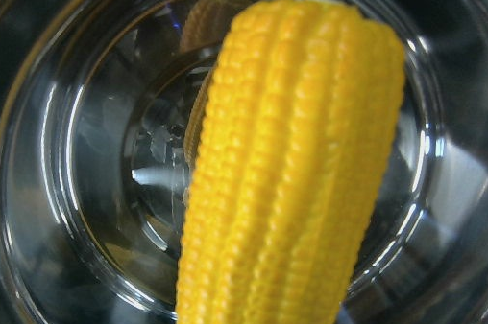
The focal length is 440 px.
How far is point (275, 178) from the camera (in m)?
0.107
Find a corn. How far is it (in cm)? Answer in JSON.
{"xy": [306, 89], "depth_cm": 10.2}
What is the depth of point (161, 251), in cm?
25.3
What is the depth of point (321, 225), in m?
0.112
